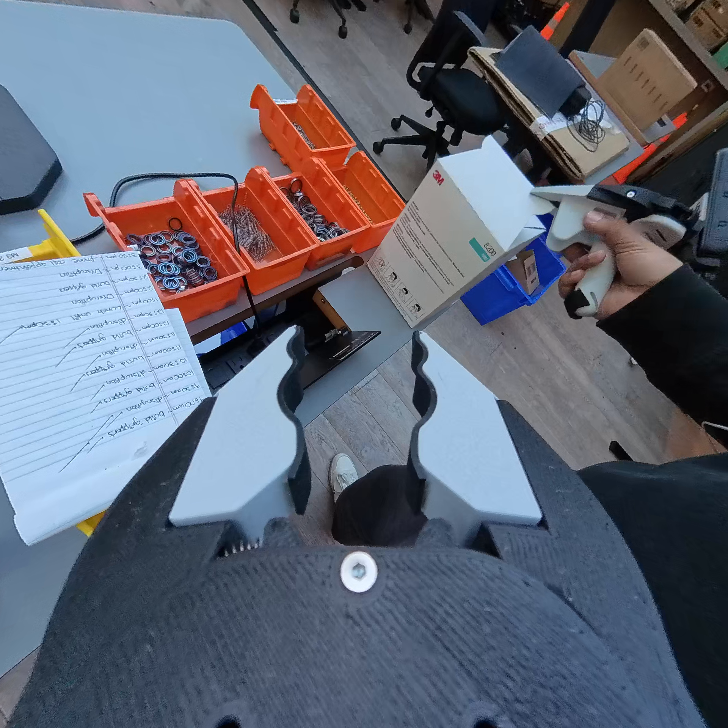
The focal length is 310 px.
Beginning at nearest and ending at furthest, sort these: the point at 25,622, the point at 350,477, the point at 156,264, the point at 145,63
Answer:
the point at 25,622
the point at 156,264
the point at 145,63
the point at 350,477

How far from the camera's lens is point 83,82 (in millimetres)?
447

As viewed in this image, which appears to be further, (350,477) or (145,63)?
(350,477)

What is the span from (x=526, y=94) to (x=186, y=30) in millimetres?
1239

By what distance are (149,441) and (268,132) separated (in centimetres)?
56.1

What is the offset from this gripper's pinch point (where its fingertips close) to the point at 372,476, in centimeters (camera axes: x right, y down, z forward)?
(2.0, 27.8, 56.4)

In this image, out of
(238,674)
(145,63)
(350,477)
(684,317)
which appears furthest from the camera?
(350,477)

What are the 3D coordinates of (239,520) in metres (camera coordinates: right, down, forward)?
(-0.025, 0.032, 0.062)

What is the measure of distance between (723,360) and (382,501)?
51.4 centimetres

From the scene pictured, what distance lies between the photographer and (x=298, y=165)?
0.531m

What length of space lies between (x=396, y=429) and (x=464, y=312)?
0.867m

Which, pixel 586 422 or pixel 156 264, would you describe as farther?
pixel 586 422

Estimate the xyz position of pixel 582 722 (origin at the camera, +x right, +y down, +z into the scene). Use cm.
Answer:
(2.6, 4.3, 3.7)

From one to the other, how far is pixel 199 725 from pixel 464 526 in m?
0.051

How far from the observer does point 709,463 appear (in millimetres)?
232

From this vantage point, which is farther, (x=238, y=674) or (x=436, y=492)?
(x=436, y=492)

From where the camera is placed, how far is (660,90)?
70.00 inches

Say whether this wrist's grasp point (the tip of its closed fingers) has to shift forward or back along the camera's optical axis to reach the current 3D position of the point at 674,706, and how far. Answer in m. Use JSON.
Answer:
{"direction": "back", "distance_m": 0.112}

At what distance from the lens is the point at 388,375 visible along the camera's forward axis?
138.2 cm

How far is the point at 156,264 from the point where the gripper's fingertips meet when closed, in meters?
0.366

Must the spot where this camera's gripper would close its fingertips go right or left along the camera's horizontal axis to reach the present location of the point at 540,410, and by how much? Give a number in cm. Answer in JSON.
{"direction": "right", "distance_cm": 100.0}

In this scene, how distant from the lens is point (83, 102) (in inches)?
17.19

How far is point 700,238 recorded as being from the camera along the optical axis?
0.301 m

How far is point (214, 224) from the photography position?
367 millimetres

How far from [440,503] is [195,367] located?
267 millimetres

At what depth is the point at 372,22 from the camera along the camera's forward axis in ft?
8.611

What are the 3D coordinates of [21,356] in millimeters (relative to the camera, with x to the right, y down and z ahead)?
(-250, -6, 223)
